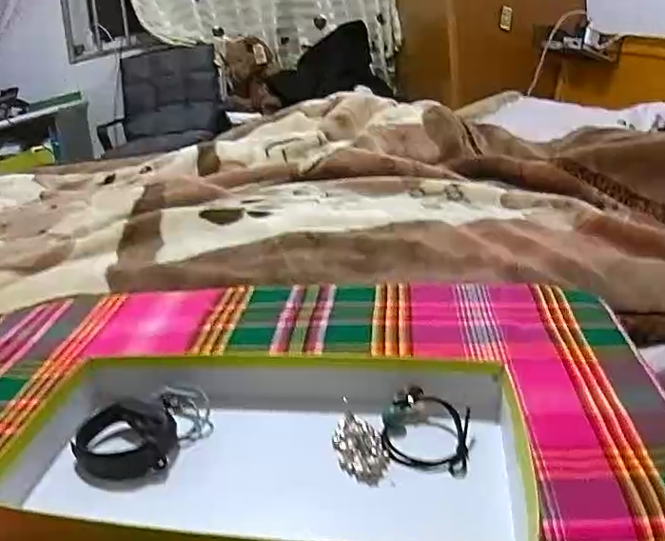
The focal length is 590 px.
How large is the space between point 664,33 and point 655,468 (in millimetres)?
1719

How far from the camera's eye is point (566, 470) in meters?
0.293

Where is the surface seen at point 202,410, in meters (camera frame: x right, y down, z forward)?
(-0.084, 0.088, 0.361)

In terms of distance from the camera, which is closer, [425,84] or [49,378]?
[49,378]

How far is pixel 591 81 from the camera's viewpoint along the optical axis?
183.6 centimetres

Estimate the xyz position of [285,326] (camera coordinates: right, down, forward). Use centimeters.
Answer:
(-3.8, 4.5, 47.3)

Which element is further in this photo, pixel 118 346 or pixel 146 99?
pixel 146 99

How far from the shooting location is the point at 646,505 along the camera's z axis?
260mm

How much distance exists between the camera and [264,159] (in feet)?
4.595

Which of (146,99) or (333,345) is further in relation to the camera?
(146,99)

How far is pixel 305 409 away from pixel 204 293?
0.751ft

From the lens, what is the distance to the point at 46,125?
2.312m

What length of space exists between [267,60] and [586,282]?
84.79 inches

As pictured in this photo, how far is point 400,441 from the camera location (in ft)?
1.055

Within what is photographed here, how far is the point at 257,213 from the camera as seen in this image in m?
0.948

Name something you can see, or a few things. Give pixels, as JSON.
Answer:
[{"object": "black band", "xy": [124, 441]}, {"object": "black cord", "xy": [428, 436]}]

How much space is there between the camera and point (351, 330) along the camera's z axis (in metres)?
0.461

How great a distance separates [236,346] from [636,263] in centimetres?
56.8
